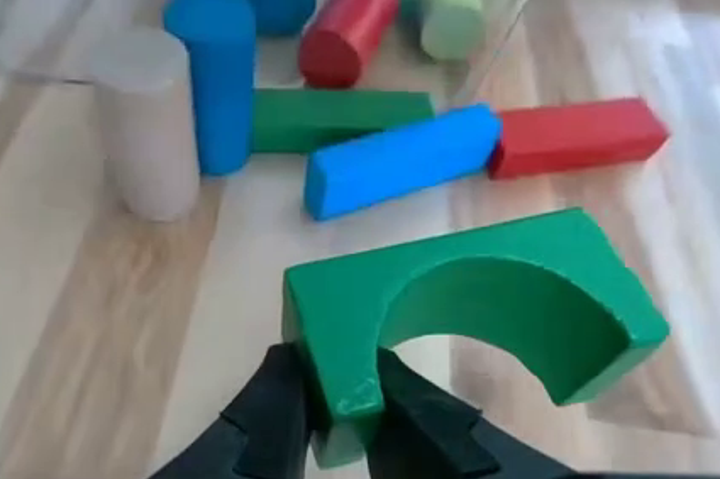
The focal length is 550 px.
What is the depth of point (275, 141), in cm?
22.0
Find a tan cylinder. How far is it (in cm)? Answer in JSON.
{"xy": [146, 126], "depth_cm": 16.8}
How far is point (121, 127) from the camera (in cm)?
16.9
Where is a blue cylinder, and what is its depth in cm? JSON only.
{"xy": [214, 71], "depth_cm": 17.7}
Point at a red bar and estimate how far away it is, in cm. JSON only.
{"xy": [578, 137], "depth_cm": 22.0}
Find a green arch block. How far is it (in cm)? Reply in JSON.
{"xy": [476, 315], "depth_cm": 11.0}
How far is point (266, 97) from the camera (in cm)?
22.1
